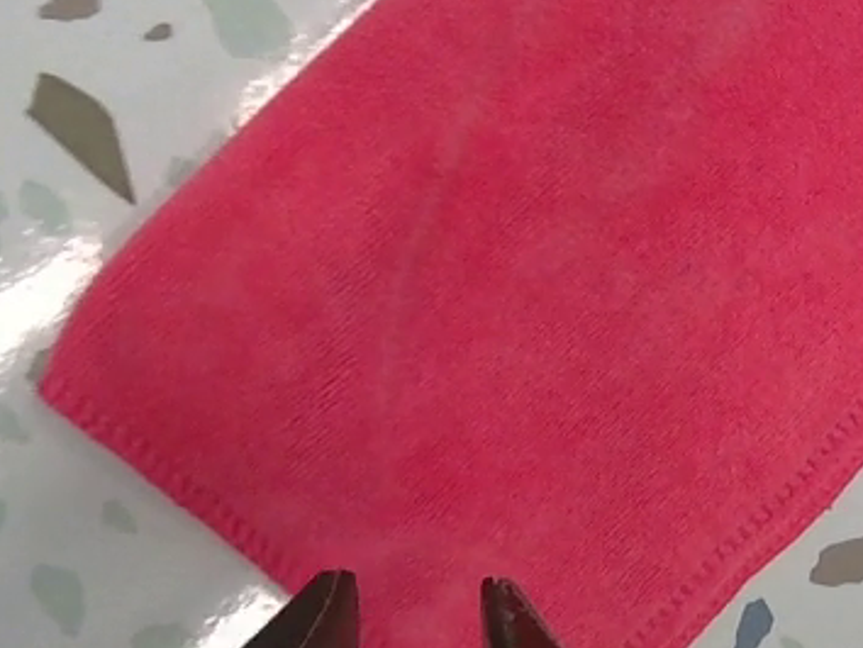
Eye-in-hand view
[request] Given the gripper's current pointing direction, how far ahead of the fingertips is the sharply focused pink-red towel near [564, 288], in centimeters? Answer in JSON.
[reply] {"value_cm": 7.6}
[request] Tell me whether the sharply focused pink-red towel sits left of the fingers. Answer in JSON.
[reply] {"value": false}
